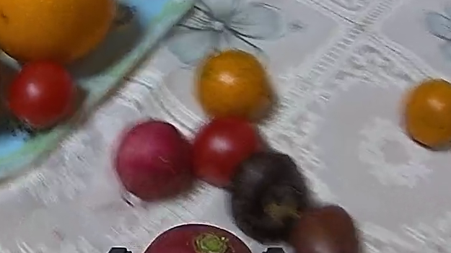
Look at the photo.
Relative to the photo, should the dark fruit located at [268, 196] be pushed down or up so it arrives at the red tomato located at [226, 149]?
up

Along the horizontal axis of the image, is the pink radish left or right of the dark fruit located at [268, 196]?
left

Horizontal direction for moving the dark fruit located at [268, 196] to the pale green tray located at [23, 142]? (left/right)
left

